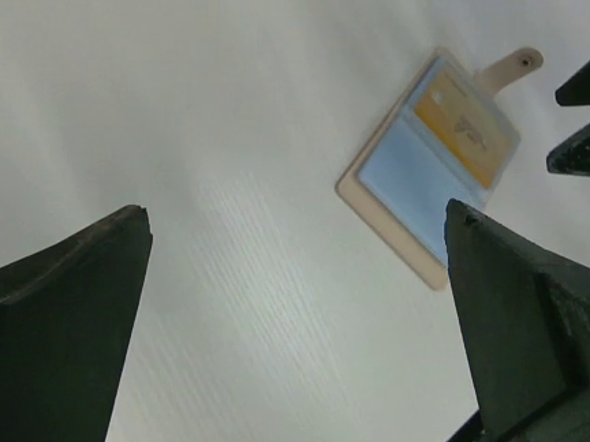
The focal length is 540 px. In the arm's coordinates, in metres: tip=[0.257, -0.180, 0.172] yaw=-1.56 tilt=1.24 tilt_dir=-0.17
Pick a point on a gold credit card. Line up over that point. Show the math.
Gold credit card: at (452, 109)
Spot straight below the gripper: (163, 267)
Error right in the picture ≈ 0.205 m
Error up in the picture ≈ 0.124 m
Picture right, in the arm's axes = (cos(yaw), sin(yaw)) = (cos(-1.56), sin(-1.56)) = (0.011, -1.000)
Picture up, in the arm's axes = (-sin(yaw), cos(yaw)) = (1.000, 0.011)
Move = error right × picture right + error up × picture up = 0.205 × (0.011, -1.000) + 0.124 × (1.000, 0.011) = (0.126, -0.204) m
New position = tip + move = (0.257, -0.180) + (0.126, -0.204) = (0.383, -0.384) m
Distance to move = √(0.126² + (-0.204)²) = 0.240 m
Lined up before moving (within 0.02 m)? 0.240 ≥ 0.02, so no
